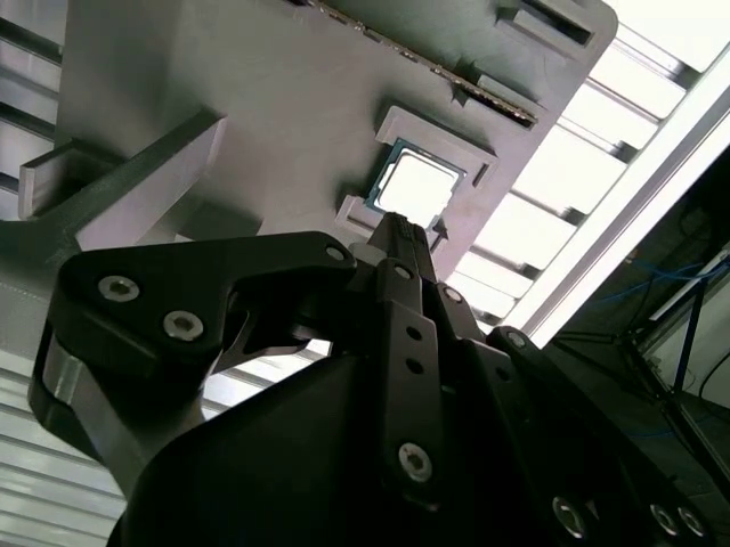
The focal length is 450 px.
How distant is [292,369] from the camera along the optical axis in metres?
0.313

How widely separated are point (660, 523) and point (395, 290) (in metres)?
0.069

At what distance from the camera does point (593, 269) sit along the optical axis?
0.262 m

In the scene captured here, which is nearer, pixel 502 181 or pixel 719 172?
pixel 502 181

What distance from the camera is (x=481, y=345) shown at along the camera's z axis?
0.103 metres

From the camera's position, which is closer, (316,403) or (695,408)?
(316,403)

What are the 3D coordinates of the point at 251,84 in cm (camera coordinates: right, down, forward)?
(-5.2, -8.6, 20.8)

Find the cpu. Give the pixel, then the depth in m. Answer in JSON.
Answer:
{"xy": [418, 188], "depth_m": 0.218}

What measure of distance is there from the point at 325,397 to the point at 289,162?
0.170 metres

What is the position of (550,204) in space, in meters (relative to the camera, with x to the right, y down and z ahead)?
(0.100, -0.036, 0.242)

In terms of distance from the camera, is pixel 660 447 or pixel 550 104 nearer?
pixel 550 104

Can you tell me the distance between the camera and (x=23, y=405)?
34.4 centimetres

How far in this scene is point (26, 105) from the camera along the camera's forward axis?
223 mm

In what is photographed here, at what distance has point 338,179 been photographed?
0.231 m

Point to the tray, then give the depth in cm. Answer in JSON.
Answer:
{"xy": [250, 104], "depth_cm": 21.2}

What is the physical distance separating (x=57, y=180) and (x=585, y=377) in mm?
1536

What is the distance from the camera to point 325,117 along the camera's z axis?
21.4 cm

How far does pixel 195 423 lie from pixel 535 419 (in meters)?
0.060

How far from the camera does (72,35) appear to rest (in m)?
0.200
